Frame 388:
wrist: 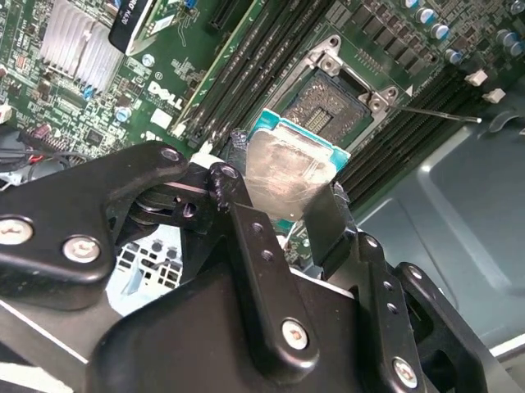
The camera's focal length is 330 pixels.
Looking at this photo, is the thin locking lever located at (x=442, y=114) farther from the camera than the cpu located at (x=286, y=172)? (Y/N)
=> Y.
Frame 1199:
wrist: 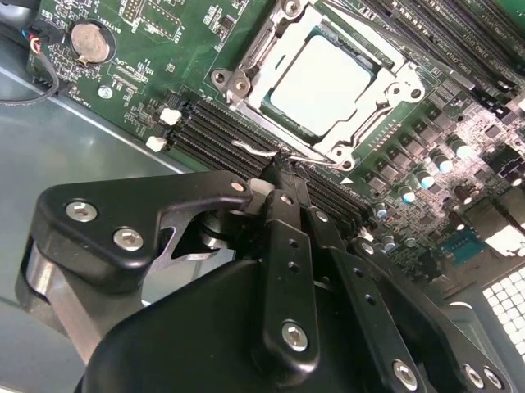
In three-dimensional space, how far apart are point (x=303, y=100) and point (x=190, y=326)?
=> The 3D distance between point (x=303, y=100) and point (x=190, y=326) comes to 0.143 m.
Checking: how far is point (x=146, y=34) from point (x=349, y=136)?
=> The distance separating point (x=146, y=34) and point (x=349, y=136) is roughly 0.126 m.
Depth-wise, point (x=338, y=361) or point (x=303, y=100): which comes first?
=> Point (x=338, y=361) and point (x=303, y=100) differ in depth, and the closer of them is point (x=338, y=361).
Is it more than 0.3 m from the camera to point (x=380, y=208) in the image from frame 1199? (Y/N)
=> N.
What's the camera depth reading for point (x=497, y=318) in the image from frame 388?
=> The distance from the camera to point (x=497, y=318) in the image from frame 388 is 0.161 m.
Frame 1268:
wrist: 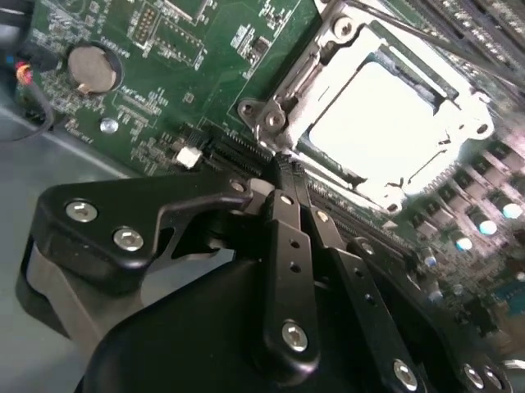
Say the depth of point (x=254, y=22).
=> The estimated depth of point (x=254, y=22) from the camera is 0.132 m.
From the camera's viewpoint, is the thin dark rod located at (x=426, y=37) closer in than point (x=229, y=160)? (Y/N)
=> Y.
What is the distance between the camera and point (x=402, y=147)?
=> Point (x=402, y=147) has a depth from the camera of 0.150 m.
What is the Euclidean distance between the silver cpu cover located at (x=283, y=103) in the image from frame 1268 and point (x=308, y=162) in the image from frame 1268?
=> The distance separating the silver cpu cover located at (x=283, y=103) in the image from frame 1268 and point (x=308, y=162) in the image from frame 1268 is roughly 0.033 m.
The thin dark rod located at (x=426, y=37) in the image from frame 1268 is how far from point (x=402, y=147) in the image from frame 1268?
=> The direct distance between point (x=402, y=147) in the image from frame 1268 and the thin dark rod located at (x=426, y=37) in the image from frame 1268 works out to 0.047 m.
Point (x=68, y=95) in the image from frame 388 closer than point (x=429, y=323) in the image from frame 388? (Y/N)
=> N.
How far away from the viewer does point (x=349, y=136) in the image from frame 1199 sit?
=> By my estimate, point (x=349, y=136) in the image from frame 1199 is 0.192 m from the camera.
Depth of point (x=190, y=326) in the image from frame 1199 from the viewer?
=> In camera coordinates, point (x=190, y=326) in the image from frame 1199 has a depth of 0.062 m.
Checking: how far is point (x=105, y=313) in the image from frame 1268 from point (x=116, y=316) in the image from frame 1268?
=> Going straight from point (x=105, y=313) in the image from frame 1268 to point (x=116, y=316) in the image from frame 1268 covers 0.002 m.
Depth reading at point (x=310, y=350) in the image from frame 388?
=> Point (x=310, y=350) in the image from frame 388 appears at a camera distance of 0.061 m.
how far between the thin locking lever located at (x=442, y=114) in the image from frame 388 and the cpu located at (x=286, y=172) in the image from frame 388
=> The Euclidean distance from the thin locking lever located at (x=442, y=114) in the image from frame 388 to the cpu located at (x=286, y=172) in the image from frame 388 measures 0.156 m.
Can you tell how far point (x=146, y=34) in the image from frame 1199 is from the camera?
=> Point (x=146, y=34) in the image from frame 1199 has a depth from the camera of 0.172 m.
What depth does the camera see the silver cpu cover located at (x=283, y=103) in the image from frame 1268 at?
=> The distance between the lens and the silver cpu cover located at (x=283, y=103) in the image from frame 1268 is 0.145 m.
